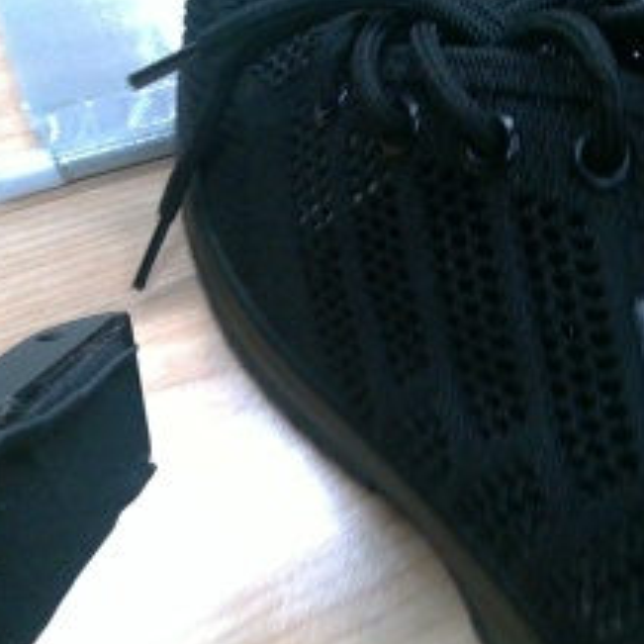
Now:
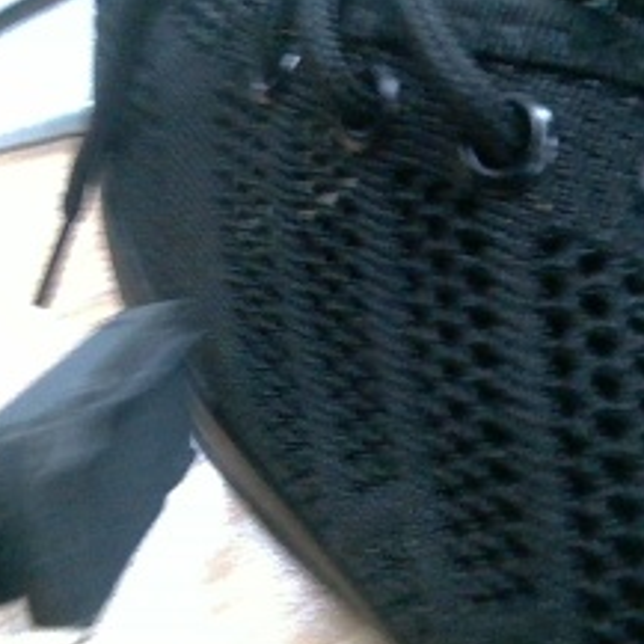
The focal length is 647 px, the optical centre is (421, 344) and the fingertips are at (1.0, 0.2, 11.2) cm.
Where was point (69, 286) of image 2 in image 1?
[163, 272]
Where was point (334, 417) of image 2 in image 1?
[379, 332]
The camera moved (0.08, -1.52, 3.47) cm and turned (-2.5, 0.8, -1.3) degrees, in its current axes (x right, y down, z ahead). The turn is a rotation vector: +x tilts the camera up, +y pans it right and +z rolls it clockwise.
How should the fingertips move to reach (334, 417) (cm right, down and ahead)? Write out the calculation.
Match in image 1: (379, 332)
Lens distortion: small
Without the rotation = (379, 332) rotated by (2.5, -0.8, 1.3) degrees = (370, 303)
Disparity in y = 303 - 417 = -114 px
Pixels from centre = 303 - 344 = -41 px
Depth = (focal length · move down - pixels from centre · move ahead) / disparity = (647 · (-1.52) - (-41) · 3.47) / (-114) = (-983.44 - (-142.27)) / (-114) = -841.17 / (-114) = 7.4 cm
Right of the camera = (x - centre x) · depth / focal length = (334 - 421) · 7.4 / 647 = -1.0 cm
Down from the camera = (y - centre y) · depth / focal length = (417 - 344) · 7.4 / 647 = 0.8 cm
Offset = (right, down, depth) - fingertips = (-1.0, 0.8, 7.4) - (1.0, 0.2, 11.2) = (-2.0, 0.6, -3.8) cm
Between the fingers? maybe
